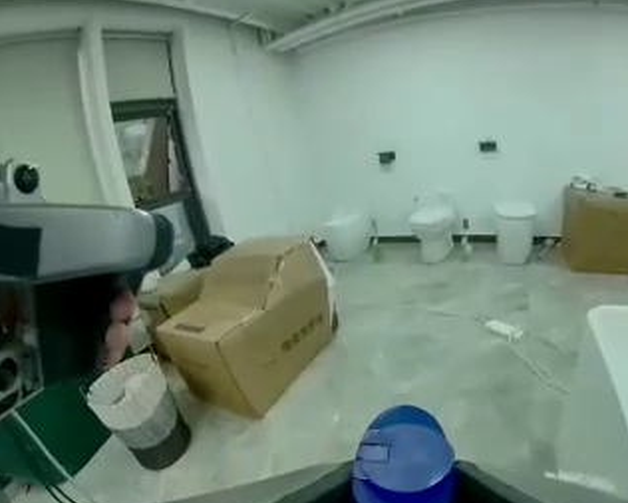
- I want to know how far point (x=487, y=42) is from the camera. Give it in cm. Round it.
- 243 cm
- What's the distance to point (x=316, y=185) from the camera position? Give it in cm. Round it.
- 396 cm
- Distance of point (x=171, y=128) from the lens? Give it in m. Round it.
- 2.87 m
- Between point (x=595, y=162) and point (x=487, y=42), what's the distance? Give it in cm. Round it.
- 159 cm
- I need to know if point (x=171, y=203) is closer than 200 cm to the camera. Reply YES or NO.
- NO
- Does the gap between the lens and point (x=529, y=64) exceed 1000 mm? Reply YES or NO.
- YES
